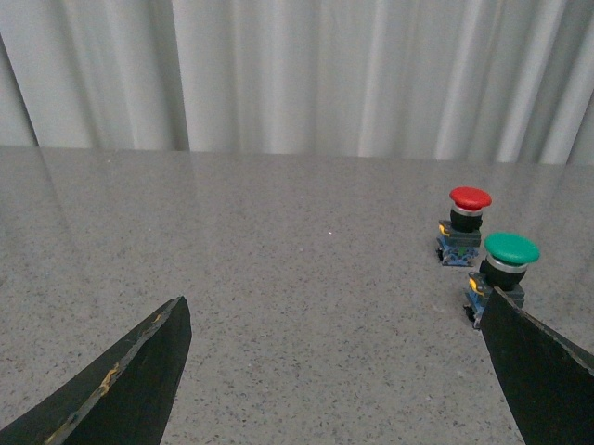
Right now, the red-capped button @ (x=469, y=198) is 29.6 cm from the gripper tips.
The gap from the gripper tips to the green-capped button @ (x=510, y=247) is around 23.2 cm.
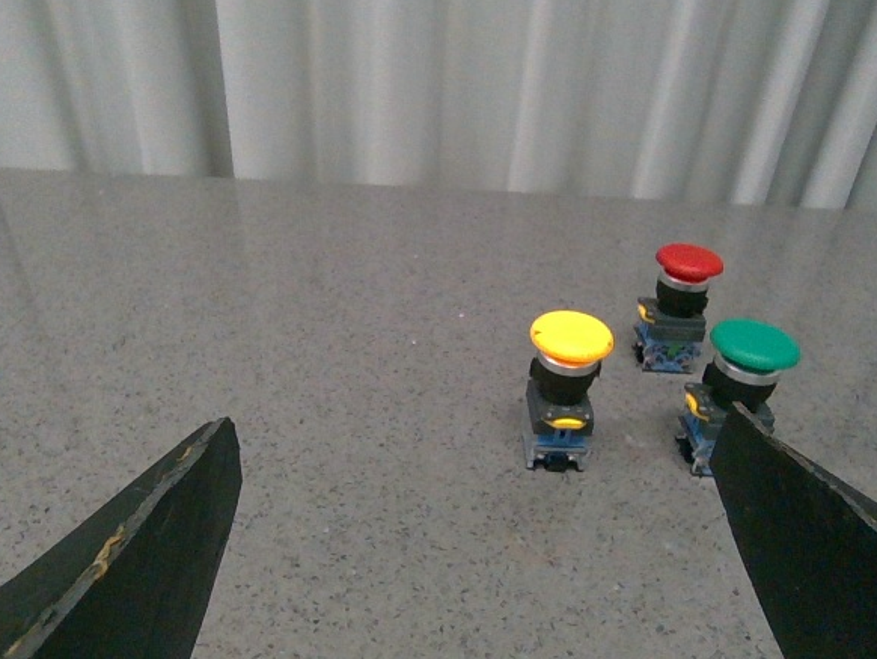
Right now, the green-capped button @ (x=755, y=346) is 23.0 cm from the gripper tips.
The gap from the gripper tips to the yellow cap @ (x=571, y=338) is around 18.9 cm.
